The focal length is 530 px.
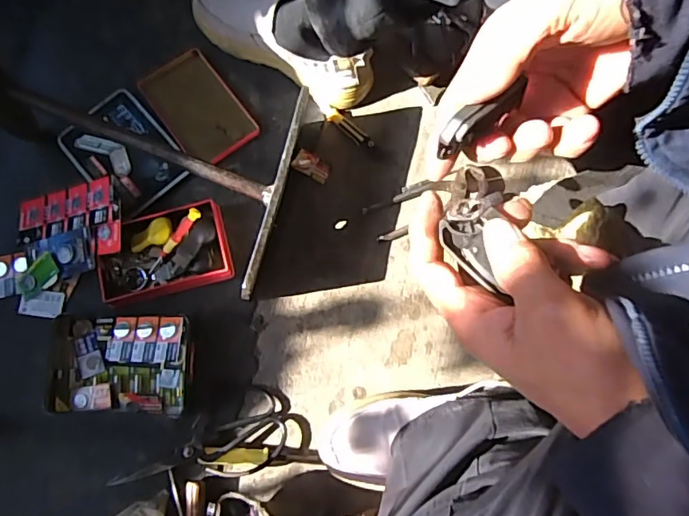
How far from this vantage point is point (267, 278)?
0.639 meters

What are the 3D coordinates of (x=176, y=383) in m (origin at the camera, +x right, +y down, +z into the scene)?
(-0.189, 0.141, 0.579)

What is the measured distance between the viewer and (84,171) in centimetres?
63.5

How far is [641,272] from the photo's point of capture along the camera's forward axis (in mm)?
284

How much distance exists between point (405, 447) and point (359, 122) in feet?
1.318

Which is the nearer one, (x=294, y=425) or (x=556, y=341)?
(x=556, y=341)

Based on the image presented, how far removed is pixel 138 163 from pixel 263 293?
228mm

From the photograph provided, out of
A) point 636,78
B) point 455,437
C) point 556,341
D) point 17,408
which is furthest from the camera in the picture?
point 17,408

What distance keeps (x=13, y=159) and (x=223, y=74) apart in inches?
11.49

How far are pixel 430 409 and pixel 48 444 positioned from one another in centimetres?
42.5

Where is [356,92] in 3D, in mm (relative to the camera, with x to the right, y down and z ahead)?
(14, -211, 681)

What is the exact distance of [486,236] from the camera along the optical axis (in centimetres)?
29.3

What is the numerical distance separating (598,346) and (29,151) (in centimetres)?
66.3

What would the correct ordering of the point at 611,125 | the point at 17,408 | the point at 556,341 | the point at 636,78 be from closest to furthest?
1. the point at 556,341
2. the point at 636,78
3. the point at 611,125
4. the point at 17,408

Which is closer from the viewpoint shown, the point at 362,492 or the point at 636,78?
the point at 636,78

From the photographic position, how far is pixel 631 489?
228mm

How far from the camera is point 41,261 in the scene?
0.591 m

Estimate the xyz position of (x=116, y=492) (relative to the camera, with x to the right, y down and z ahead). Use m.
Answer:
(-0.246, 0.253, 0.546)

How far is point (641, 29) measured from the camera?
0.262 metres

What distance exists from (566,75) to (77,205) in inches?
20.91

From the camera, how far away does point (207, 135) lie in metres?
0.668

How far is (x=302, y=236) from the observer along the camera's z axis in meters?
0.657

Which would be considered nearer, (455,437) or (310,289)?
(455,437)
